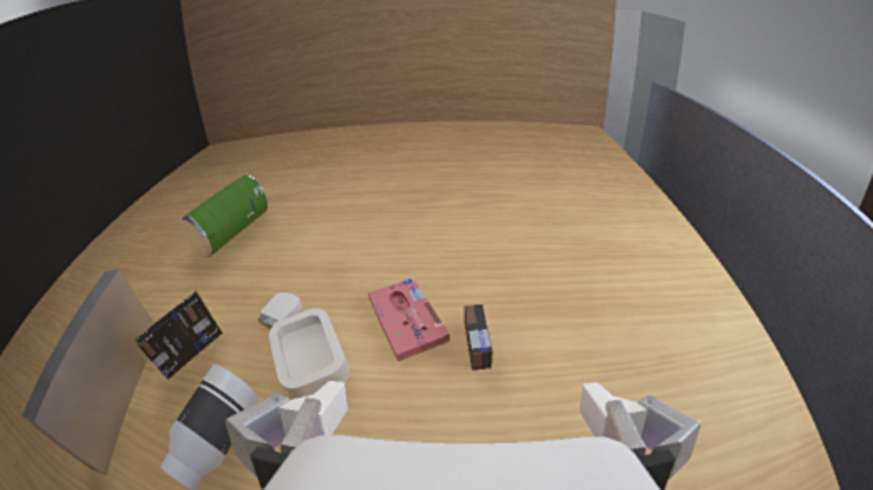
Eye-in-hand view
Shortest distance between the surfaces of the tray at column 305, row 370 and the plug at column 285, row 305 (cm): 0.6 centimetres
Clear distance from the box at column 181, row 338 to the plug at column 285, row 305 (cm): 4.4 centimetres
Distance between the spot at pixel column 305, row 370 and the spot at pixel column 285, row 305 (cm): 8.1 centimetres
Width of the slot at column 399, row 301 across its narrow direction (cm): 1.5 centimetres
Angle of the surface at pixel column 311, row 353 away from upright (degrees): 90 deg
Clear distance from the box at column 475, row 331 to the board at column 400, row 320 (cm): 1.4 centimetres
